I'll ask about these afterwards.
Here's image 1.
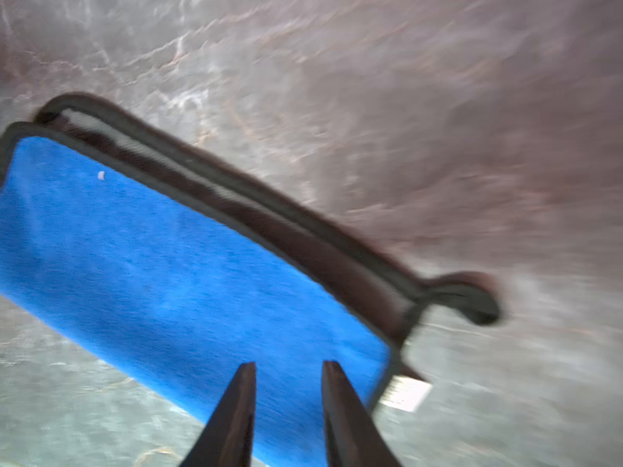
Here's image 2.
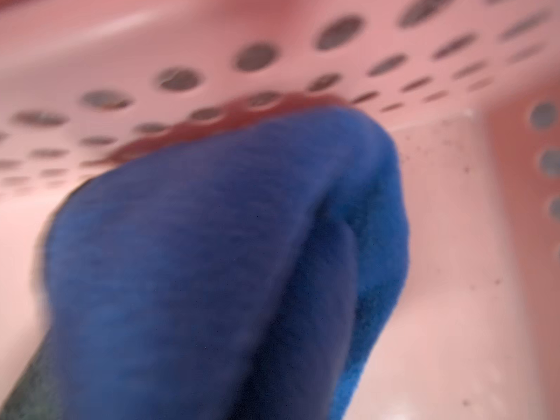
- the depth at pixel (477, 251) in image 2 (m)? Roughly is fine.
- 0.10 m
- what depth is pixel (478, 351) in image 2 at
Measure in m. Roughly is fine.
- 0.10 m
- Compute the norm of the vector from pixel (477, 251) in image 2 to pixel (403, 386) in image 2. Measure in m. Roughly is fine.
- 0.06 m
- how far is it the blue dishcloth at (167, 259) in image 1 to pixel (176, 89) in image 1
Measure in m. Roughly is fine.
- 0.10 m
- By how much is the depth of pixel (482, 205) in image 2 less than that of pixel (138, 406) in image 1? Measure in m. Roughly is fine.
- 0.10 m
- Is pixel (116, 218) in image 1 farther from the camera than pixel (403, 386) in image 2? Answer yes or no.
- Yes
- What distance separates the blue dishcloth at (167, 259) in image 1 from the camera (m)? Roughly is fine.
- 0.16 m
